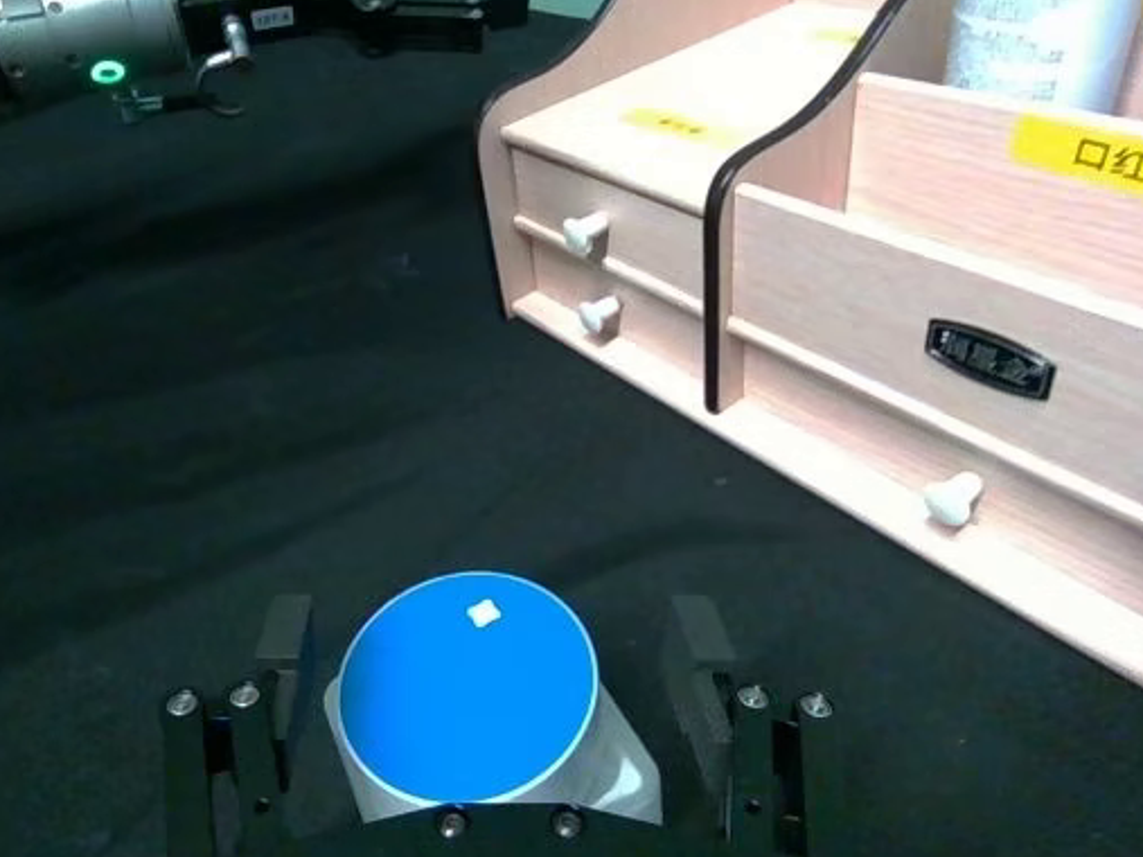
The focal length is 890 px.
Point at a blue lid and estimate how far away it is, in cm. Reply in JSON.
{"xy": [467, 682], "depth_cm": 18.0}
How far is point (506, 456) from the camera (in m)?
0.312
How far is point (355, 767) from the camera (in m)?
0.172
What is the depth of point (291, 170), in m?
0.557
